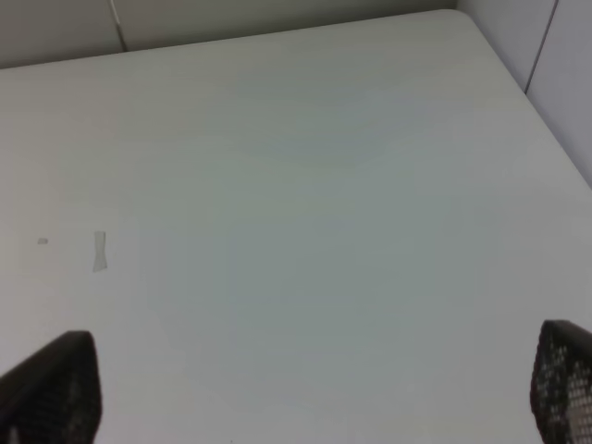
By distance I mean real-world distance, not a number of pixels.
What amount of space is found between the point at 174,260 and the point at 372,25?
397 mm

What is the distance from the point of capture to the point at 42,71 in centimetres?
63.6

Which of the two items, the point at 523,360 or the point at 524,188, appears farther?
the point at 524,188

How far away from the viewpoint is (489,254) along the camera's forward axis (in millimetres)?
460

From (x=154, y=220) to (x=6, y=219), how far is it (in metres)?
0.129

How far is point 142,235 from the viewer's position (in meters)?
0.481

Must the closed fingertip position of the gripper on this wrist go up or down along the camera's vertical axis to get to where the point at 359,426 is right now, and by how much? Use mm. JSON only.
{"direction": "down", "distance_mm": 104}

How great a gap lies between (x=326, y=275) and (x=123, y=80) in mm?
337

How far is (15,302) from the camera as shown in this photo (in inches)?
17.33

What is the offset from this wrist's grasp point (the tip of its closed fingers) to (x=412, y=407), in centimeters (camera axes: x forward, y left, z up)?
(26.0, -7.4, -9.4)

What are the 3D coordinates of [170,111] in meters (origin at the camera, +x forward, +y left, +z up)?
(0.587, 0.132, 0.115)

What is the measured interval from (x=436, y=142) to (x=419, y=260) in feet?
0.476

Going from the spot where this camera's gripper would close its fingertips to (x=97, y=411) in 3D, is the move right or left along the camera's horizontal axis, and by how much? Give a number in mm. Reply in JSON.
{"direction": "left", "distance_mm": 45}

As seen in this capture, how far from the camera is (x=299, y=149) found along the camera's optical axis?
0.546 meters

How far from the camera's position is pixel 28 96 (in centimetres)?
60.6

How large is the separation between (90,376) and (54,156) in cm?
47.9

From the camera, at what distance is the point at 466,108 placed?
0.580 meters

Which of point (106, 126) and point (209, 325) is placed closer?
point (209, 325)

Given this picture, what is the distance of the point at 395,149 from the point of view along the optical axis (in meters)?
0.544

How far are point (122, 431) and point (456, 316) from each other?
0.815 ft

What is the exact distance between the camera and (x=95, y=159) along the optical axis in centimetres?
54.2

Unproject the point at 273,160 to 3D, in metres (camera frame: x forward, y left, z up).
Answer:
(0.537, 0.024, 0.059)

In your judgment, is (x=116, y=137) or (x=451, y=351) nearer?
(x=451, y=351)

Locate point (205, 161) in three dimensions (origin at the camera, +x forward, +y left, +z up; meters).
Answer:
(0.538, 0.088, 0.059)

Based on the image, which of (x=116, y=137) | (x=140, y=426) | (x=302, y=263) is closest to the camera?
(x=140, y=426)

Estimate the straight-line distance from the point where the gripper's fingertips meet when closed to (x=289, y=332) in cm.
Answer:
30.3

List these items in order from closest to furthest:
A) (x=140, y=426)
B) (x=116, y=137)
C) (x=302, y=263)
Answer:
(x=140, y=426) < (x=302, y=263) < (x=116, y=137)
